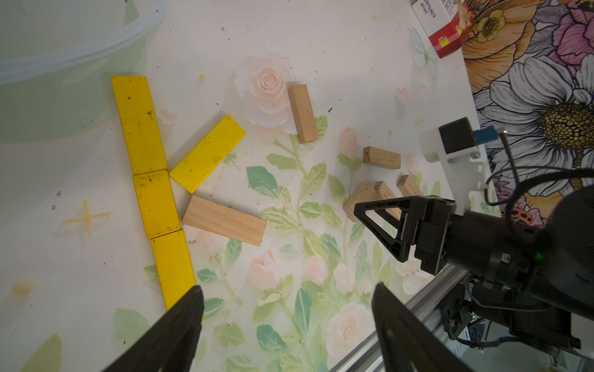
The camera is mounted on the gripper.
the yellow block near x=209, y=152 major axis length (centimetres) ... 9
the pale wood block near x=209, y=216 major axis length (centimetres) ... 9
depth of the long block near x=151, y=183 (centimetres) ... 20
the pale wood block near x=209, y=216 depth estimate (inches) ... 9
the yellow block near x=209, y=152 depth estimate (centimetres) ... 23
